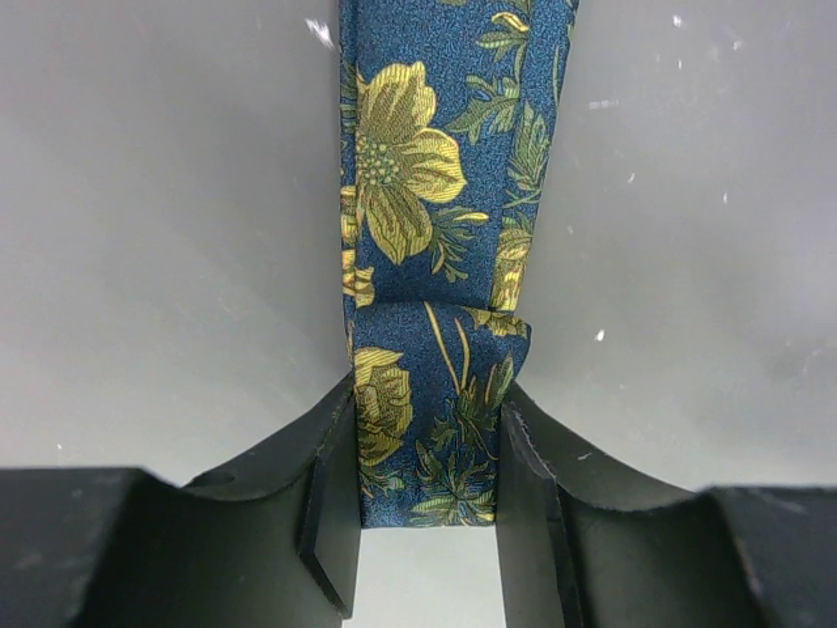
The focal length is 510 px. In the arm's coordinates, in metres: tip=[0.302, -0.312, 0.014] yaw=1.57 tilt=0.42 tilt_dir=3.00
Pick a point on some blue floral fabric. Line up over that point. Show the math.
Blue floral fabric: pixel (451, 81)
Going straight down, the gripper lands at: (428, 380)
Gap right in the image ≈ 0.006 m
Gap up in the image ≈ 0.080 m
Image right, in the arm's axes = (cos(yaw), sin(yaw)) = (cos(1.57), sin(1.57)) = (0.001, 1.000)
Image up, in the arm's axes = (-sin(yaw), cos(yaw)) = (-1.000, 0.001)
Move = gap right * image right + gap up * image up = 0.006 * (0.001, 1.000) + 0.080 * (-1.000, 0.001) = (-0.080, 0.006) m
New position = tip + move = (0.302, -0.312) + (-0.080, 0.006) = (0.222, -0.306) m
Length of the move = sqrt((-0.080)^2 + 0.006^2) = 0.080 m
Already lined up (within 0.02 m)? 0.080 >= 0.02, so no
